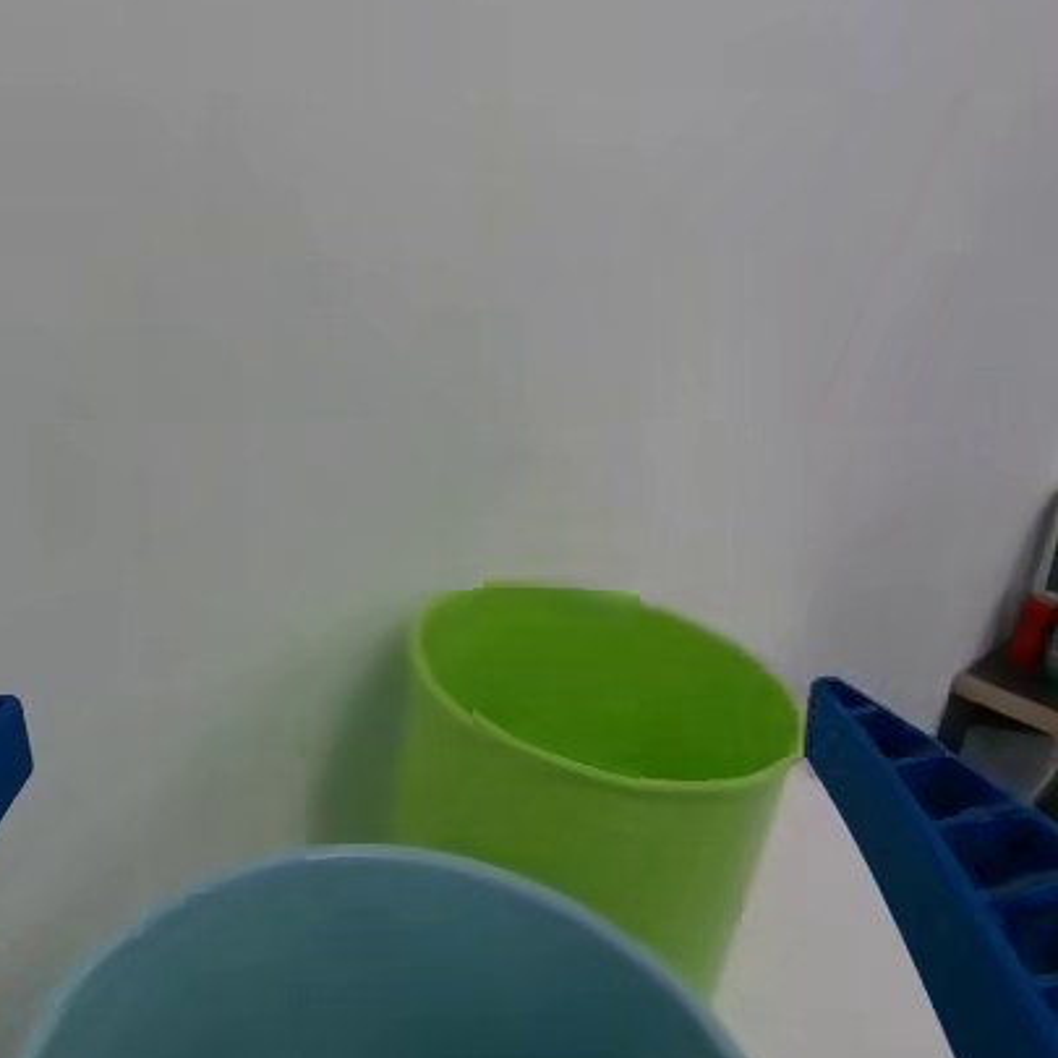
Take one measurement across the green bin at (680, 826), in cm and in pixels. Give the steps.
Actual span: about 14.9 cm
Edges: (413, 666), (762, 840)
Apparent span = sqrt((762 - 413)^2 + (840 - 666)^2) = 390 px
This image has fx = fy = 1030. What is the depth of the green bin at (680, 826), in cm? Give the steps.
Depth = focal length * actual span / apparent span = 1030 * 14.9 / 390 = 39.4 cm
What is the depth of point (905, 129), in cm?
64.1
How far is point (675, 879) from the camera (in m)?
0.373
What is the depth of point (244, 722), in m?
0.410
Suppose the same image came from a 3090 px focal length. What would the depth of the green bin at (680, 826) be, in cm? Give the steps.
Depth = focal length * actual span / apparent span = 3090 * 14.9 / 390 = 118.1 cm
